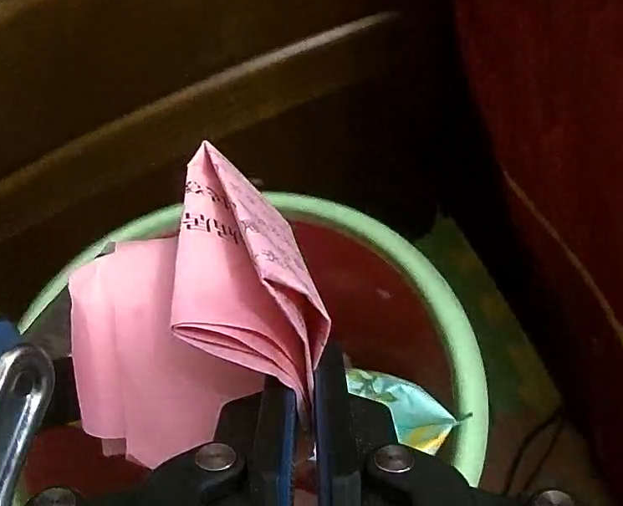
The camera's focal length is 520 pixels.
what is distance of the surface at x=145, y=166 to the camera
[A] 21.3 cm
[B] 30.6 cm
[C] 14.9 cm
[B] 30.6 cm
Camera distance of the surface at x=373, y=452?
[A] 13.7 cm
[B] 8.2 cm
[B] 8.2 cm
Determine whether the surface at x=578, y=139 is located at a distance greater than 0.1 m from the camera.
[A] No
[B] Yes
[B] Yes
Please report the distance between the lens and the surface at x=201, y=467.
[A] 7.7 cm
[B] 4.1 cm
[A] 7.7 cm
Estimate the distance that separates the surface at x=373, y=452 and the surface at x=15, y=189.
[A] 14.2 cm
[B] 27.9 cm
[B] 27.9 cm
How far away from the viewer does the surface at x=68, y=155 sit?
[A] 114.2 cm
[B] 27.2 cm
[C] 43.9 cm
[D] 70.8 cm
[B] 27.2 cm
